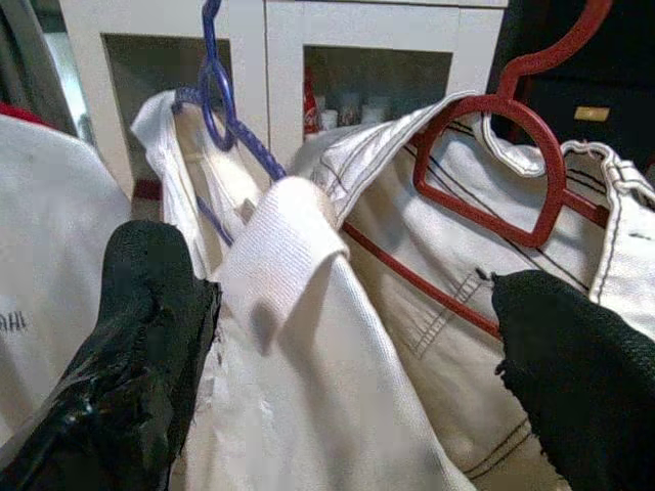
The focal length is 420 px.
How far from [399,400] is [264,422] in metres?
0.157

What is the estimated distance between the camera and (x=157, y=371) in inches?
2.51

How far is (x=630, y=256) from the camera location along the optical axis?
15.3 centimetres

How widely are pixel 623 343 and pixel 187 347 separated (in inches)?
2.94

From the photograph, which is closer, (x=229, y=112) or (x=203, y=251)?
(x=229, y=112)

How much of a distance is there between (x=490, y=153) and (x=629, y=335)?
154 millimetres

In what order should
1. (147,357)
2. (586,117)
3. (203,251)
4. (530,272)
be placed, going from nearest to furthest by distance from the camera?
(147,357) < (530,272) < (203,251) < (586,117)

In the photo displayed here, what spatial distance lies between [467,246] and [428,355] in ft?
0.274

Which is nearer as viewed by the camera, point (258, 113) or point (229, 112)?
point (229, 112)

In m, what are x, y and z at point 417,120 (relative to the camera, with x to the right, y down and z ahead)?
(0.047, -0.063, 0.217)

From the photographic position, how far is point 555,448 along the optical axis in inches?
3.18

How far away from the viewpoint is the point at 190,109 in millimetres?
269

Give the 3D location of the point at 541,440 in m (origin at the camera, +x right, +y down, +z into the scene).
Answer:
(0.044, 0.041, 0.085)

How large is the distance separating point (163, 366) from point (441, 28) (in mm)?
704

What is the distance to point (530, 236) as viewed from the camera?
0.656 feet

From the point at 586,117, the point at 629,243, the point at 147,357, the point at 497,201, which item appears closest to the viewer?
the point at 147,357

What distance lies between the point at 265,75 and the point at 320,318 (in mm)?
659

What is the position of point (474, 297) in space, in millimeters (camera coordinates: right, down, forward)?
(81, 31, 229)

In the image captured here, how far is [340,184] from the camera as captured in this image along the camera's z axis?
23.6 centimetres

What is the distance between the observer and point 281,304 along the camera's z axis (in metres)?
0.142

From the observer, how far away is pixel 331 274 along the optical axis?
13.8 cm

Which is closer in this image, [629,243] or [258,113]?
[629,243]

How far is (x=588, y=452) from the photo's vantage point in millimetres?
72
